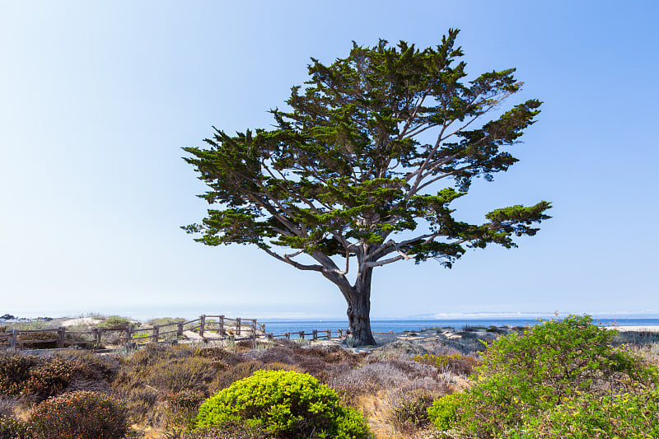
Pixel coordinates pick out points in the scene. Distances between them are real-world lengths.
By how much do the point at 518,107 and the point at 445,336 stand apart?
13.9 metres

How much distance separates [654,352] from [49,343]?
2368cm

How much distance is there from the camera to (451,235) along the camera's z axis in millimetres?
19266

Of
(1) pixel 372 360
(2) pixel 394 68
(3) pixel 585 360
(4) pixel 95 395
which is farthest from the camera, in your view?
(2) pixel 394 68

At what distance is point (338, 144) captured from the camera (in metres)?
19.4

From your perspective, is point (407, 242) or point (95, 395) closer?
point (95, 395)

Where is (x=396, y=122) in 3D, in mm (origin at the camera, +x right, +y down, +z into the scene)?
(3605, -5219, 19766)

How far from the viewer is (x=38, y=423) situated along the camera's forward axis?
14.8 feet

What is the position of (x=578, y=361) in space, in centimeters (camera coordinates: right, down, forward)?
(297, 170, 438)

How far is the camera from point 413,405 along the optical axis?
20.9 ft

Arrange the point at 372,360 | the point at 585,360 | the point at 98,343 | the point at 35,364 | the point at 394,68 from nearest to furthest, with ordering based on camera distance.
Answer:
the point at 585,360
the point at 35,364
the point at 372,360
the point at 98,343
the point at 394,68

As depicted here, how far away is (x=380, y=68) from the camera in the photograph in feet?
65.8

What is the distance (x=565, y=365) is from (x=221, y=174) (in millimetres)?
17550

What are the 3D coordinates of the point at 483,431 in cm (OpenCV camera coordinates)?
(185, 255, 441)

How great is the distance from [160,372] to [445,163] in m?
19.1

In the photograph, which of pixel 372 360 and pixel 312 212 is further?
pixel 312 212

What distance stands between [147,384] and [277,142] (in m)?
14.3

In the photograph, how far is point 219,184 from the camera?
20203 millimetres

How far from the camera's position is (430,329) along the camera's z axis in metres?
28.6

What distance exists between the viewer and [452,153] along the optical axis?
2169 centimetres

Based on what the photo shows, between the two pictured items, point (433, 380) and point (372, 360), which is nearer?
point (433, 380)

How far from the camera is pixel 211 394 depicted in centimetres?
712

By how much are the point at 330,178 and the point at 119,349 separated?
13.0 m
